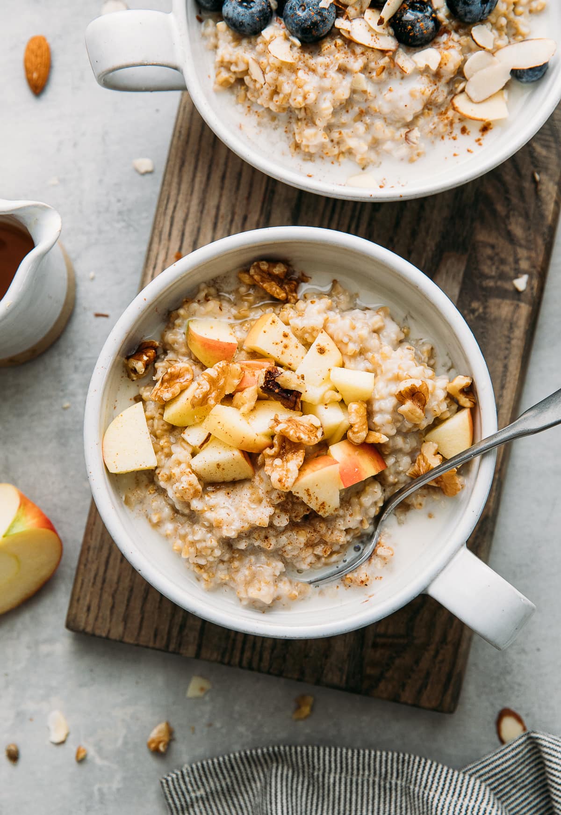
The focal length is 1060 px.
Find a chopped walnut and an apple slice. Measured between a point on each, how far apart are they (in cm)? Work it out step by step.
Chopped walnut: at (273, 280), depth ≈ 38.3 cm
Apple slice: at (129, 442), depth ≈ 36.8 cm
Offset in the image plane ≈ 7.7 cm
Depth offset = 38.3 - 36.8 = 1.5 cm
Straight-line distance = √(offset in the image plane² + depth offset²) = √(7.7² + 1.5²) = 7.8 cm
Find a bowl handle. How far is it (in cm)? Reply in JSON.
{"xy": [481, 599], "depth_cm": 34.6}
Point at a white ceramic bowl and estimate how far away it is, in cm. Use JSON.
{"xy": [410, 562], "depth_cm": 37.6}
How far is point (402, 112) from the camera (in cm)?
38.9
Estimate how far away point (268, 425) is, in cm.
35.9
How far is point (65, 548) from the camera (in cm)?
44.8
